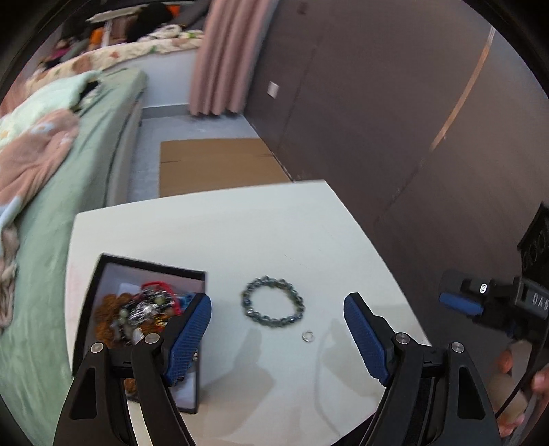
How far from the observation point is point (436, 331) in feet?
1.614

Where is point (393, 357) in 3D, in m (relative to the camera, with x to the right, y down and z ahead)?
(0.045, 0.046, 0.063)

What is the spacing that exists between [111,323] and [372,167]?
77.4 centimetres

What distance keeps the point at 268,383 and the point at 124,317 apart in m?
0.148

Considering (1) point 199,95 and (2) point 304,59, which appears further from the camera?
(1) point 199,95

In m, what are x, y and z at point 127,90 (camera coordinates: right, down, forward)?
(-0.622, -0.617, 0.549)

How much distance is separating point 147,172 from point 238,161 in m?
0.501

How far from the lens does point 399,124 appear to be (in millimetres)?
511

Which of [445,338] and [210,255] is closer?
[210,255]

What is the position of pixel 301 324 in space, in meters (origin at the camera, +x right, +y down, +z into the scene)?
(0.027, 0.094, 0.217)

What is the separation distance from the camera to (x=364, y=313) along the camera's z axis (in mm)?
89

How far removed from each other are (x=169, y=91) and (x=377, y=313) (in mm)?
1734

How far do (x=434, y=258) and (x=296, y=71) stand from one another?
106.7 centimetres

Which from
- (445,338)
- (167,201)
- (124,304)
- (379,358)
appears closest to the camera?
(379,358)

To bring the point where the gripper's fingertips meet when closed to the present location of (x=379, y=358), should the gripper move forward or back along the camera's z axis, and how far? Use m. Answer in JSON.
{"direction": "back", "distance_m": 0.065}

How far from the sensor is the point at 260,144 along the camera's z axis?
1283 millimetres

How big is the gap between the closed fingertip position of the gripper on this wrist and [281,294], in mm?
107

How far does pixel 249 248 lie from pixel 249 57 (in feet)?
4.917

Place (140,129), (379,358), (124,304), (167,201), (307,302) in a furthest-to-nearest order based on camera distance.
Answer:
(140,129)
(167,201)
(307,302)
(124,304)
(379,358)

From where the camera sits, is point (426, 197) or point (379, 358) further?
point (426, 197)

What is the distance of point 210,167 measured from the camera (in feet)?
3.336

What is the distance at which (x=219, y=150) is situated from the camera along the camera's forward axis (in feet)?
3.711

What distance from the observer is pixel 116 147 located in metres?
0.536

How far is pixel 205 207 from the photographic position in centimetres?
27.8

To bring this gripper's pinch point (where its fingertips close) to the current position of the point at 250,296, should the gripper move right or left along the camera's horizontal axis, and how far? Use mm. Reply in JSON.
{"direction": "left", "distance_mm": 28}

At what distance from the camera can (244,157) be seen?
44.95 inches

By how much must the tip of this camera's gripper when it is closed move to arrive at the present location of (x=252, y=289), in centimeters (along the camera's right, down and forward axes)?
(-2.6, 2.2, 9.7)
